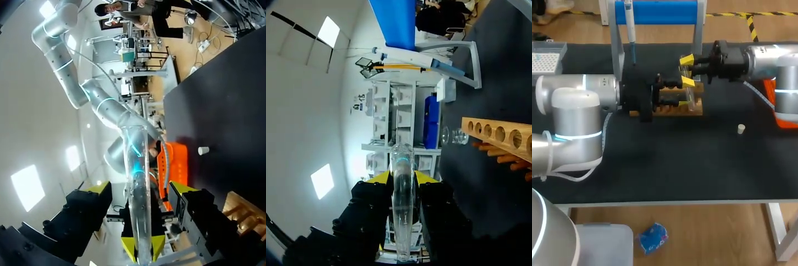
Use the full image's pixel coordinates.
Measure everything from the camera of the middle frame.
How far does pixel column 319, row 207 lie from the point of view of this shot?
1.67 m
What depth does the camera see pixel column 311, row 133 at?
1.65 m
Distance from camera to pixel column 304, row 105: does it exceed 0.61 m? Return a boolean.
True
